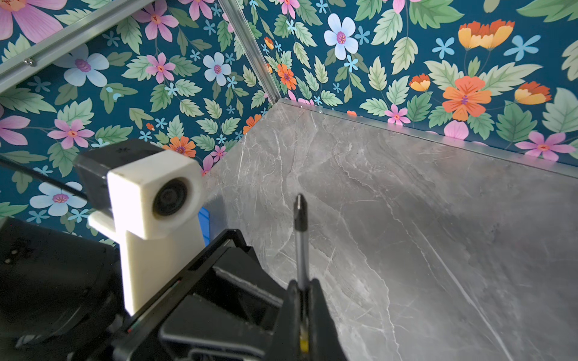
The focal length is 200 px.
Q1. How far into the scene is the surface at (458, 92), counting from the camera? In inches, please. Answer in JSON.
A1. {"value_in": 14.2}

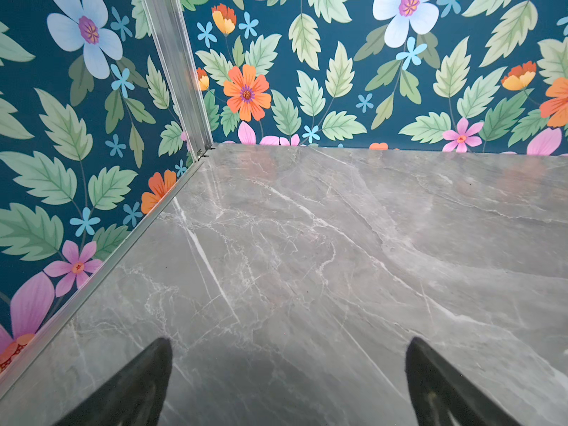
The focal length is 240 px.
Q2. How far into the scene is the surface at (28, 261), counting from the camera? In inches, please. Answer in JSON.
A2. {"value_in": 9.6}

